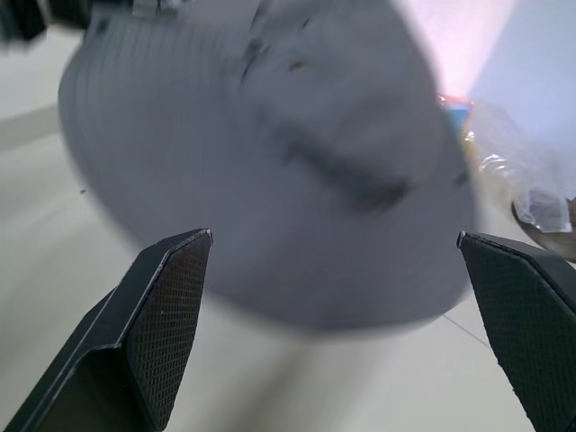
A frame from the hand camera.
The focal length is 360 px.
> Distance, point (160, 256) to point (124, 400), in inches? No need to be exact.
1 in
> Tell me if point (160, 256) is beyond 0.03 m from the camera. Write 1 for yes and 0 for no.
1
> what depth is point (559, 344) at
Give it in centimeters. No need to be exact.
6 cm
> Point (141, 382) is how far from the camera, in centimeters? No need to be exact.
6 cm
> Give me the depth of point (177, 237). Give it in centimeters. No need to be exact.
9 cm
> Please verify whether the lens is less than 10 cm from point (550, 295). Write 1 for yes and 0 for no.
1
